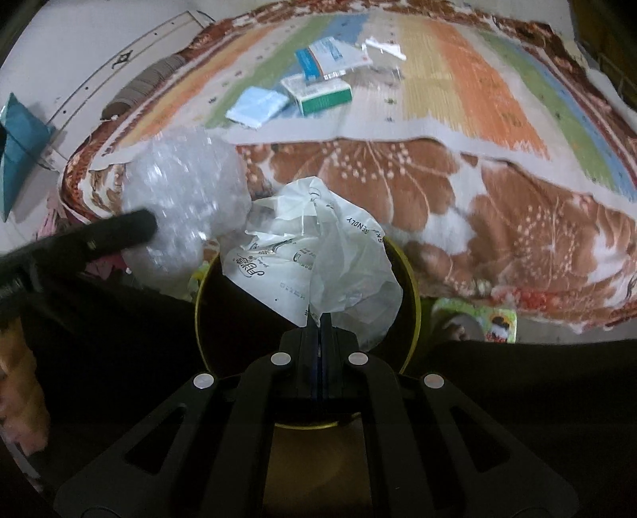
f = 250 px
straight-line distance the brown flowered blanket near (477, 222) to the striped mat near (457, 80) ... 28.6 cm.
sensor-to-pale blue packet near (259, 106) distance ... 29.3 cm.
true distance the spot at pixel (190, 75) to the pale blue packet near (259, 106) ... 54.9 cm.
